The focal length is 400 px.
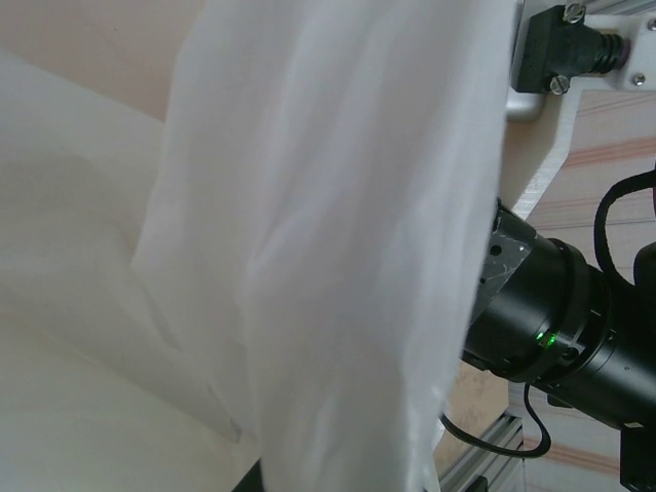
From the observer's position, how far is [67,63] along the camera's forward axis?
0.677 feet

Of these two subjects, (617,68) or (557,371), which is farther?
(557,371)

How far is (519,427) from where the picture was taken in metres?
0.747

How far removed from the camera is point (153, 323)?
21.5cm

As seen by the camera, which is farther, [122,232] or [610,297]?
[122,232]

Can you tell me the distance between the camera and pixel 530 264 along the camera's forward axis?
0.138m

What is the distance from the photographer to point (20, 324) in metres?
0.185

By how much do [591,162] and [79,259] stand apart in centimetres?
76.4

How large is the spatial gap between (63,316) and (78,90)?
0.389ft

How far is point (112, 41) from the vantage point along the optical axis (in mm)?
224

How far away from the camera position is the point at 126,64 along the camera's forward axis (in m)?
0.230

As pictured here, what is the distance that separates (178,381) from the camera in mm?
226

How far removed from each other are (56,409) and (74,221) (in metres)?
0.093

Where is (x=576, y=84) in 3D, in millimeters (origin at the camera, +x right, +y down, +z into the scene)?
(73, -47, 117)

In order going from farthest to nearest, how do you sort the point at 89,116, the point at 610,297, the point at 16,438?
the point at 89,116 → the point at 16,438 → the point at 610,297

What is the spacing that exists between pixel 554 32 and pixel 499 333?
97 millimetres

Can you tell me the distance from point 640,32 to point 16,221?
0.821ft

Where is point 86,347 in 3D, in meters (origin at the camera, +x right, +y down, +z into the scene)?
(-0.124, 0.052, 0.202)

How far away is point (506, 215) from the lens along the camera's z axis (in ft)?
0.353

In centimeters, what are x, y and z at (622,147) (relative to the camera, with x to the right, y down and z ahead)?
(48.2, -16.1, 65.1)

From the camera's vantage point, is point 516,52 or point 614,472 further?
point 614,472

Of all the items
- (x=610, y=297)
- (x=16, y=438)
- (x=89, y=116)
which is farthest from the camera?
(x=89, y=116)

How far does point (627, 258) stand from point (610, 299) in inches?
24.92
